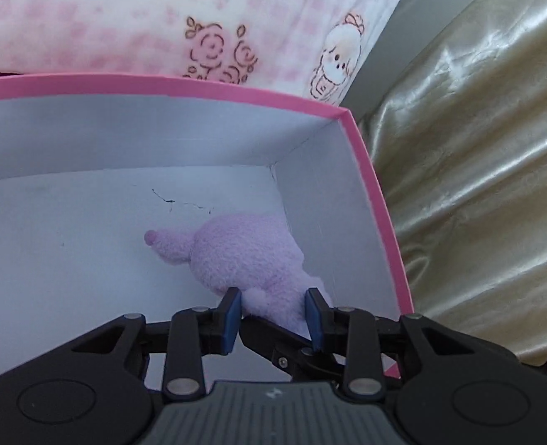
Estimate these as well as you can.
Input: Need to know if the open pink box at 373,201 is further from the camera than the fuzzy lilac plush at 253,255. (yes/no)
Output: yes
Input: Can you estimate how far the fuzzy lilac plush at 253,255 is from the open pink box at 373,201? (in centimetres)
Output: 12.3 cm
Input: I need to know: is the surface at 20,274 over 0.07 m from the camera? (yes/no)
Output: yes
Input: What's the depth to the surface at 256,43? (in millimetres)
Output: 257 mm
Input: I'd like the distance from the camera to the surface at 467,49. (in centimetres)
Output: 38.7 cm
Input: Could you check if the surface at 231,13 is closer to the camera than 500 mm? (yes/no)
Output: yes
